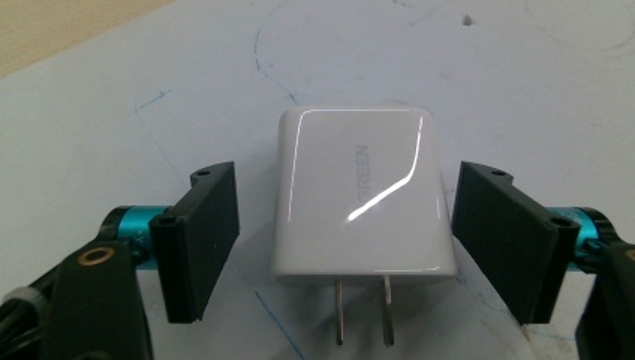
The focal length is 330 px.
Between the surface at (69,218) and the surface at (427,48), the distance is 15.1 cm.
Measured from the camera, the closer of the surface at (119,186) and the surface at (490,89) is the surface at (119,186).
The camera is separated from the surface at (69,218) by 10.7 cm.
The camera sees the surface at (17,234) at a depth of 10.4 cm.
Measured in 3D, the distance from the surface at (17,234) to the surface at (265,72) is 10.2 cm.
Measured from the camera, the surface at (571,44) is 14.3 cm away.
In camera coordinates, the surface at (265,72) has a depth of 13.4 cm.
From the viewpoint of this photo, the surface at (427,48) is 14.1 cm away.
